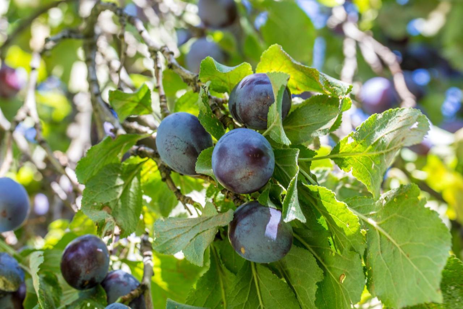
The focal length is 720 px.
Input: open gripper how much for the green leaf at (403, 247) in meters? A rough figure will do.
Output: 0.04
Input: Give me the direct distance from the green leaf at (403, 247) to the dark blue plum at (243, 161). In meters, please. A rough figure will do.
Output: 0.09
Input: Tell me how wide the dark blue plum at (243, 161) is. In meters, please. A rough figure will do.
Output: 0.03
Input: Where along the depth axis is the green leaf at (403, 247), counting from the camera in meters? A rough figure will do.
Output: 0.34
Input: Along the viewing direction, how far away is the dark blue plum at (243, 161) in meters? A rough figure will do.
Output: 0.34
